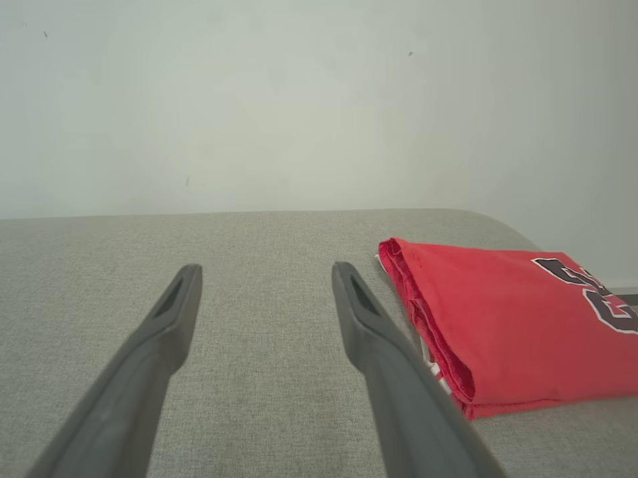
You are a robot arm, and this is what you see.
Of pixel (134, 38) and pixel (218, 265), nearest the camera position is pixel (218, 265).
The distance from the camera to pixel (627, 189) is 27.0 inches.
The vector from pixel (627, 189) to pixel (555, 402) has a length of 26.7 inches.
